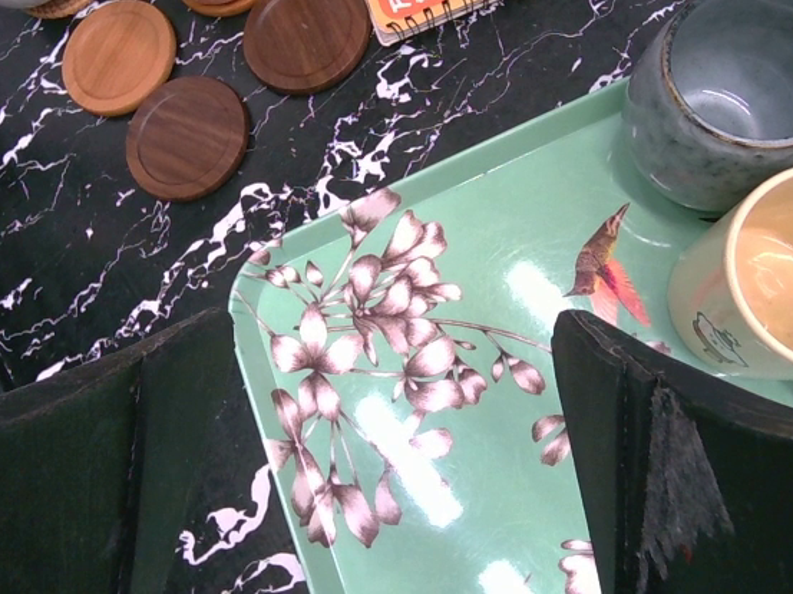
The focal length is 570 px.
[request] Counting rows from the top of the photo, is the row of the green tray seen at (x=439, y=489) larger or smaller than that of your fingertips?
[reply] larger
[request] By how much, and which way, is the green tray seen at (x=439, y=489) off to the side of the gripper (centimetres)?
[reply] right by 1.7
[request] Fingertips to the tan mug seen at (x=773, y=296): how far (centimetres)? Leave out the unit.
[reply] 23.0
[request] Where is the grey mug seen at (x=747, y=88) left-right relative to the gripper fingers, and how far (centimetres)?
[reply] right by 18.4
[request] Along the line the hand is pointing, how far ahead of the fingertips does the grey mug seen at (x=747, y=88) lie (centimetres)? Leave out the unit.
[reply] 17.2
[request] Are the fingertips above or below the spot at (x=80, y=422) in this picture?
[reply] above
